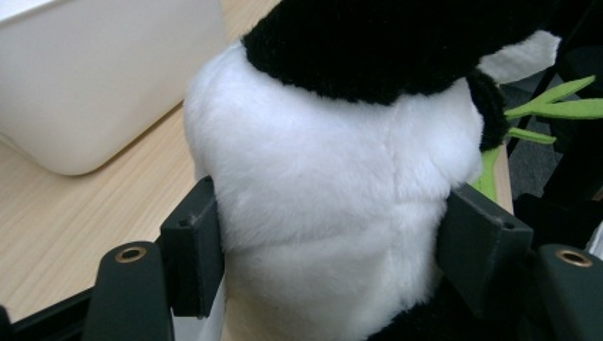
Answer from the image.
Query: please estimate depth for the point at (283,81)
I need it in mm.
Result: 86
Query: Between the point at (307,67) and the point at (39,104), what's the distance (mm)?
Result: 246
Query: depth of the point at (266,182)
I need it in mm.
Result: 82
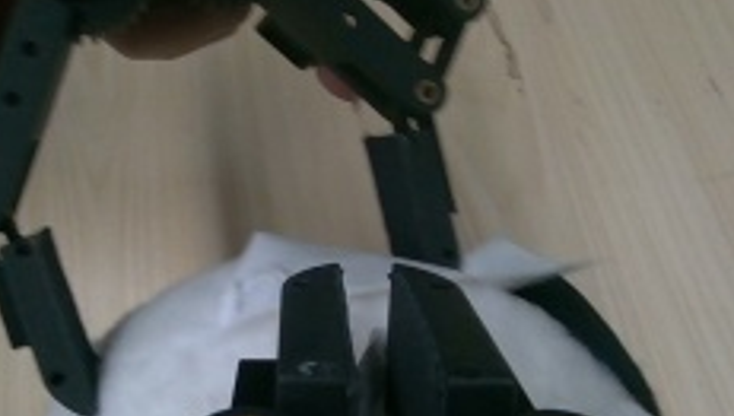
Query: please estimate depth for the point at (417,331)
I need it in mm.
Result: 89
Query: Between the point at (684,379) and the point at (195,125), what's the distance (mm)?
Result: 224
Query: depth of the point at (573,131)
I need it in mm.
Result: 310
